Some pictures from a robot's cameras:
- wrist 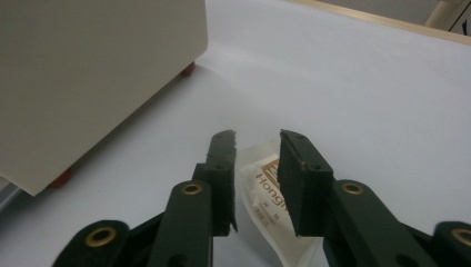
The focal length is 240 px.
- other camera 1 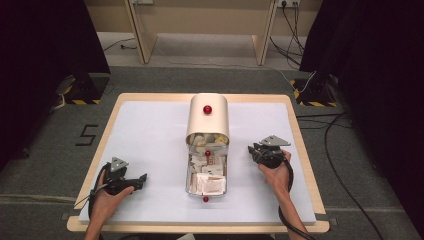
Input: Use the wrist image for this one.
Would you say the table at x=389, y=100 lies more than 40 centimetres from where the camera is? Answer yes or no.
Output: no
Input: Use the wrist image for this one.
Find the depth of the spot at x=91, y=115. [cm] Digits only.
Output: 12.9
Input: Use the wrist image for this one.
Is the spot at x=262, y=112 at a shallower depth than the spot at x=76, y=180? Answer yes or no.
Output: no
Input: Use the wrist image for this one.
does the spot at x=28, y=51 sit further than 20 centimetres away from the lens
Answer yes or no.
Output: no
